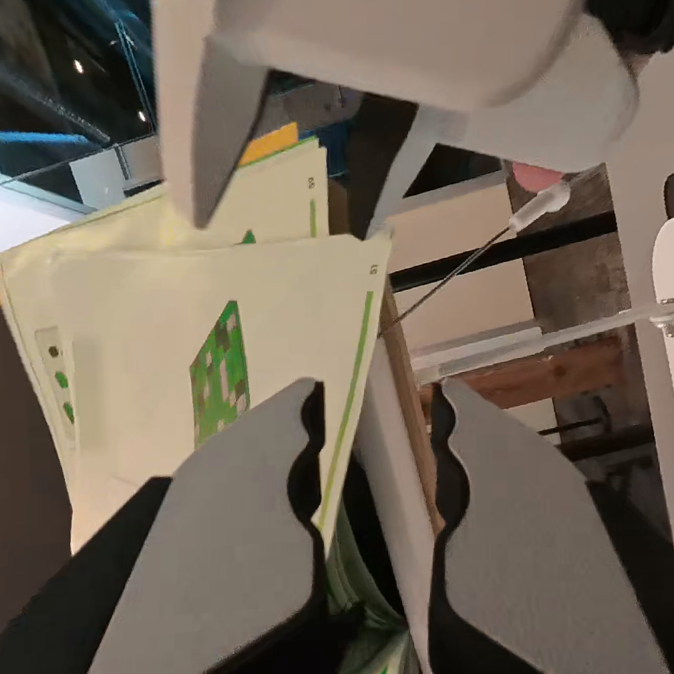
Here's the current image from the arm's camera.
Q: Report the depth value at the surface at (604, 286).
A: Roughly 226.9 centimetres.
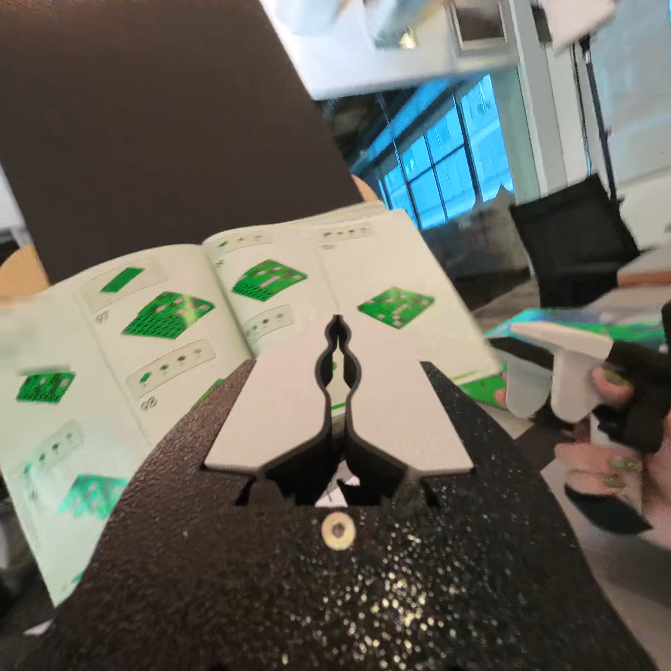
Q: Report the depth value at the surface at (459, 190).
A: Roughly 475.0 centimetres.
